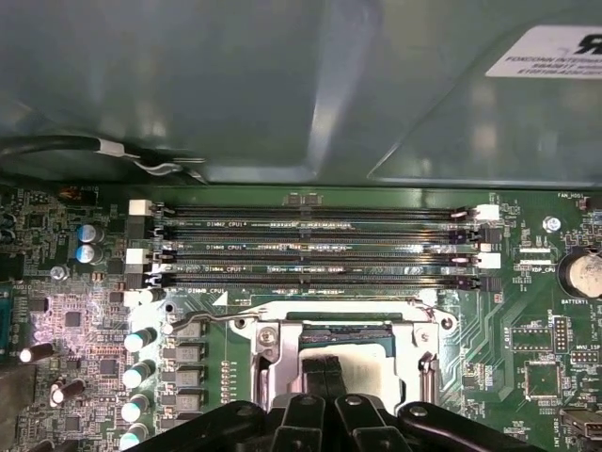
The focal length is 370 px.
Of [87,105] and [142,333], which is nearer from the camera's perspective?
[87,105]

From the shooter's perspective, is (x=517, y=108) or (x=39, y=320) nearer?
(x=517, y=108)

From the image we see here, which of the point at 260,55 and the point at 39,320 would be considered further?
the point at 39,320

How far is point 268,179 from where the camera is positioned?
6.78 inches

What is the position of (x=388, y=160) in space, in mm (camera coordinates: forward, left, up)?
(138, -33, 26)

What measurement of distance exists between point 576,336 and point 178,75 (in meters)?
0.199

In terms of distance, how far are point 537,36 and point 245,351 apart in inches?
5.92

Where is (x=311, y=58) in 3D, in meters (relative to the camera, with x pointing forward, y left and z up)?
(0.073, -0.002, 0.034)

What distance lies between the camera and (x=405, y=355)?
162 millimetres

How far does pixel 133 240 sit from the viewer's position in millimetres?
153

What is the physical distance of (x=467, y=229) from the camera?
6.53 inches

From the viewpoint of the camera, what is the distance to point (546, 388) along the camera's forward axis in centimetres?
17.0

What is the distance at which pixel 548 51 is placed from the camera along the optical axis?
0.065 m

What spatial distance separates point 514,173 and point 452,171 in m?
0.027

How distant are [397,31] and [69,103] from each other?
8.4 centimetres

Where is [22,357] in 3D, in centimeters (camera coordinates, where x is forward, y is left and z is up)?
(15.2, 11.4, -5.2)

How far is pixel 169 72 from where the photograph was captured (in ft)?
0.265

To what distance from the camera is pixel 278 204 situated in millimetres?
172

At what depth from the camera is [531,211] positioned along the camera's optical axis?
17.7 cm

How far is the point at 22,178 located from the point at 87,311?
0.209 ft

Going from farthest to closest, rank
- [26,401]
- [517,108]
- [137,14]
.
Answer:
1. [26,401]
2. [517,108]
3. [137,14]

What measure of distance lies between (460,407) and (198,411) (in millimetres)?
117

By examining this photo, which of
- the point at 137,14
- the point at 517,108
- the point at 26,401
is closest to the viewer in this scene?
the point at 137,14
